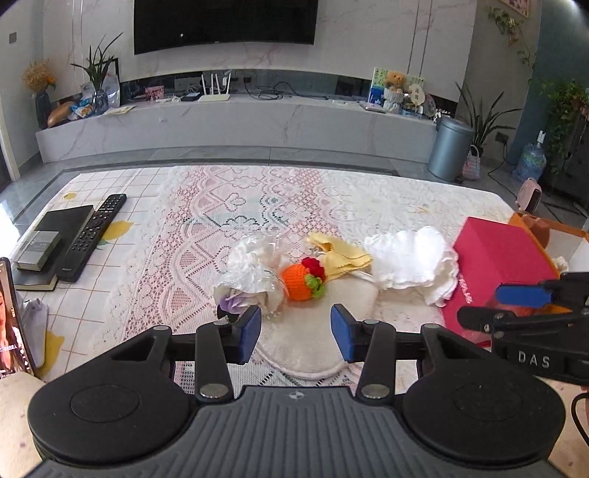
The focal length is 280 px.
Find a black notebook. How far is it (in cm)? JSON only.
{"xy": [70, 221], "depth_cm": 38.6}
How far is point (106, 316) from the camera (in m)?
0.28
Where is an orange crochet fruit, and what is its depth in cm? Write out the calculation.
Location: (293, 276)
Opposite edges: (293, 264), (299, 301)
Size in pixels = √((299 - 293)² + (301 - 264)²) = 37 px
Physical size ≈ 4.1 cm
Distance from the camera = focal length · physical size / size in pixels = 280 · 4.1 / 37 = 31.0 cm
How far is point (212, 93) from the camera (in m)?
1.57
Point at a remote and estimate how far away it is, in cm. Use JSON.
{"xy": [74, 261], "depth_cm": 31.6}
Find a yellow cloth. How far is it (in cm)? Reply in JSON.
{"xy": [342, 257], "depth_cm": 33.6}
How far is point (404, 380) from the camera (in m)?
0.26
